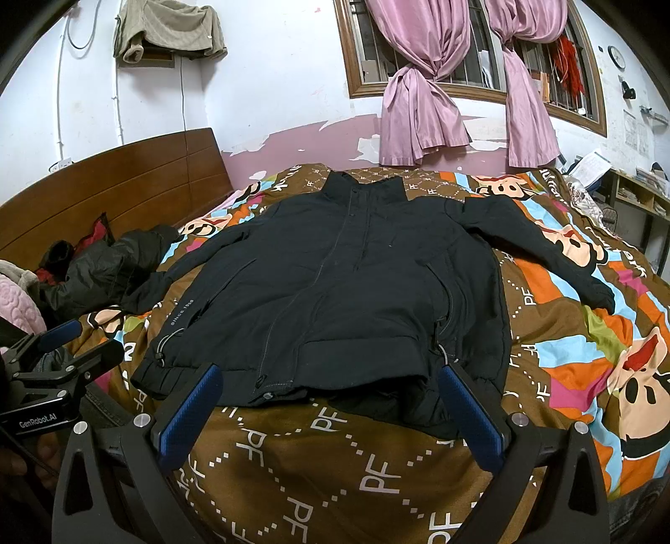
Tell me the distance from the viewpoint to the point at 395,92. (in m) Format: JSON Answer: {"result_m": 0.997}
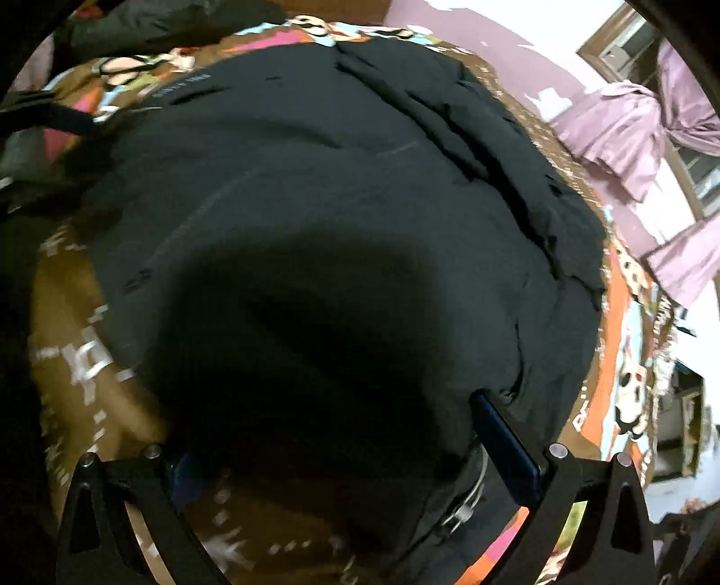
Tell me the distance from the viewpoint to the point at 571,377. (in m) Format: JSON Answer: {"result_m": 0.181}
